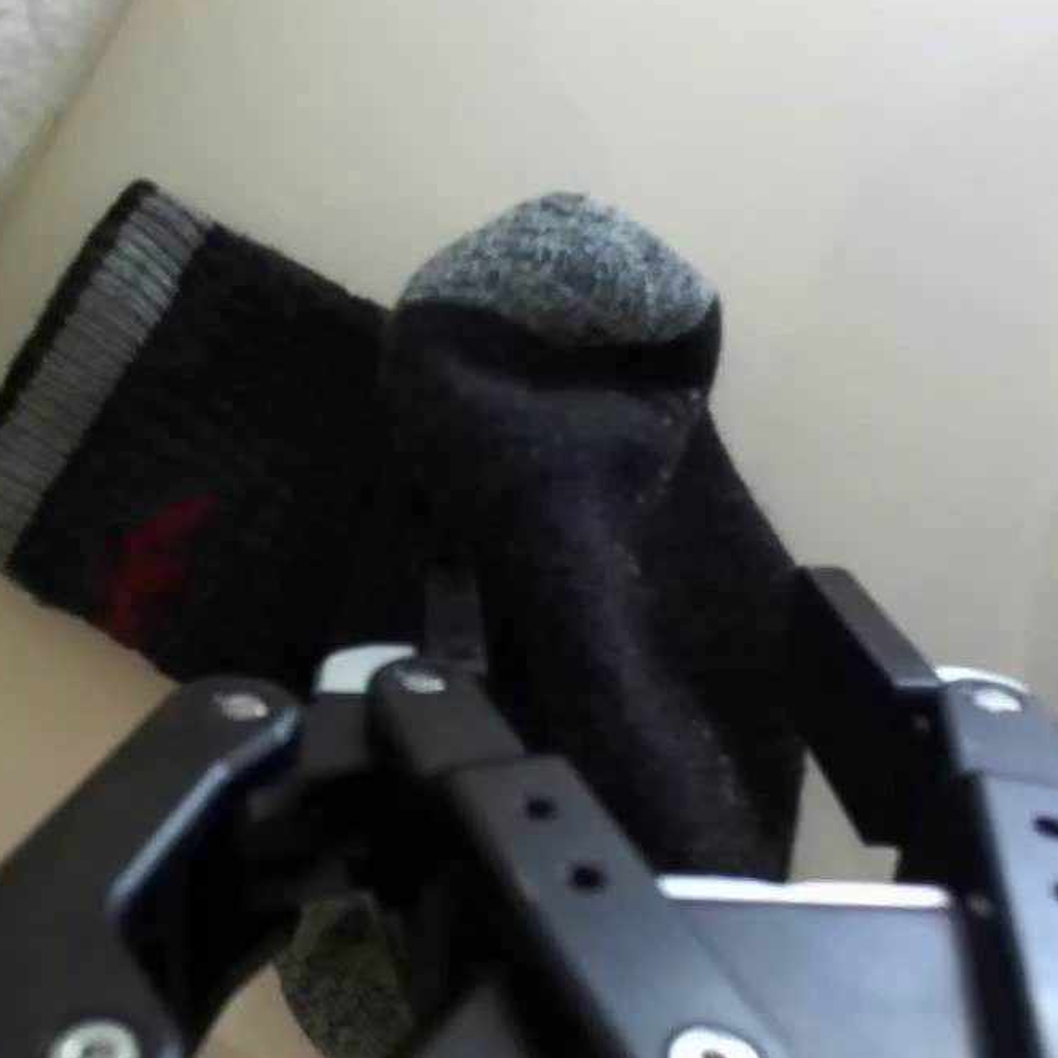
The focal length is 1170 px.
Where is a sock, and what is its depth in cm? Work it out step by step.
Position in the image: (157, 476)
Opposite edges: (101, 628), (296, 265)
Span in the image = sqrt((296 - 101)**2 + (628 - 265)**2) = 412 px
True span ~ 7.2 cm
Depth = focal length * true span / span in the image = 1170 * 7.2 / 412 = 20.4 cm
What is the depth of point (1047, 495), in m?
0.21
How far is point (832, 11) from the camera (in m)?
0.22
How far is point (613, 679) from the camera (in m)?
0.18
